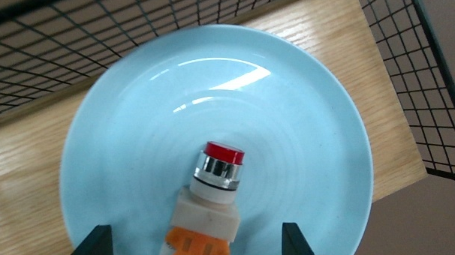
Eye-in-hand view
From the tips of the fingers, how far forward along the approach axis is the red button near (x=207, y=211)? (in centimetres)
0.7 cm
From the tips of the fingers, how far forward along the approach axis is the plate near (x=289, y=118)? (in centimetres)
4.1 cm
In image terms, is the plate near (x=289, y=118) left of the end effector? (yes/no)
no
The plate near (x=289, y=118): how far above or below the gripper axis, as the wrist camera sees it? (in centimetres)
up 6.0 cm
